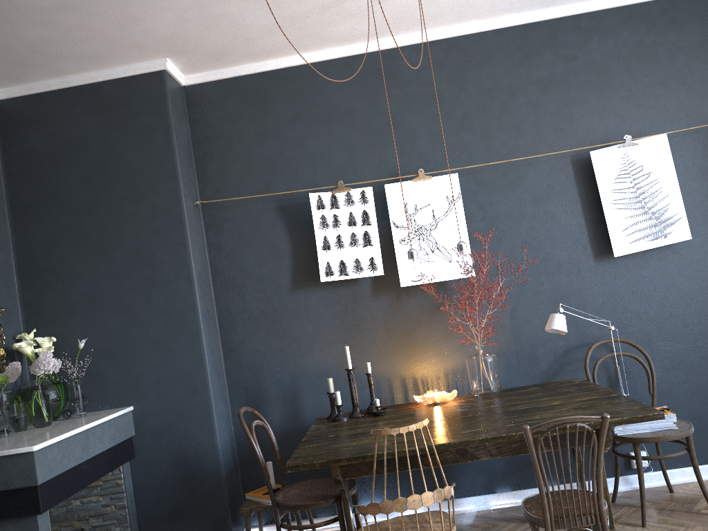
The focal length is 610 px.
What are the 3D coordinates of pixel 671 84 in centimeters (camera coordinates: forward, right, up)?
(380, 197, 119)

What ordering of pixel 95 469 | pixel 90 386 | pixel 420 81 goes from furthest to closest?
pixel 420 81 > pixel 90 386 > pixel 95 469

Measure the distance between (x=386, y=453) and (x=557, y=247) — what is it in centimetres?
190

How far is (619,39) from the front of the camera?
3.83 meters

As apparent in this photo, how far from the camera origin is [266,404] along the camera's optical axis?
3896 millimetres

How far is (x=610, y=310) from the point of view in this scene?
377 centimetres

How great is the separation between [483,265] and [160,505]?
2.36m

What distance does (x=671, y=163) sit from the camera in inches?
145

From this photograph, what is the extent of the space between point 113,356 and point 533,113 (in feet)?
9.77

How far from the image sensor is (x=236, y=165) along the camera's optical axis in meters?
3.97

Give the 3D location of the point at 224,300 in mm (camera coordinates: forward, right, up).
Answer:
(3941, -833, -161)

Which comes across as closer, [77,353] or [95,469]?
[95,469]

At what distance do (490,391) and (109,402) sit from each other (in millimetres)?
2244

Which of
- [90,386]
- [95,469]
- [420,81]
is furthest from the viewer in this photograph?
[420,81]

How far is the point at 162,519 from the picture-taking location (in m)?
3.61

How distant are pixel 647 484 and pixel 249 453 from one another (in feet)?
8.02

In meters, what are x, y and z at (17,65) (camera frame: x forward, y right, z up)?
(3.48, -1.91, 1.19)

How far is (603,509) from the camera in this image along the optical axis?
2390mm

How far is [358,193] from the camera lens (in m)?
3.81

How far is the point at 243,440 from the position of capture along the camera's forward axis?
3898mm

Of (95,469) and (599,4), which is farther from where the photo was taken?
(599,4)

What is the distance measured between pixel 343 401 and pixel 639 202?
85.7 inches

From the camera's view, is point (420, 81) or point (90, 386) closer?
point (90, 386)
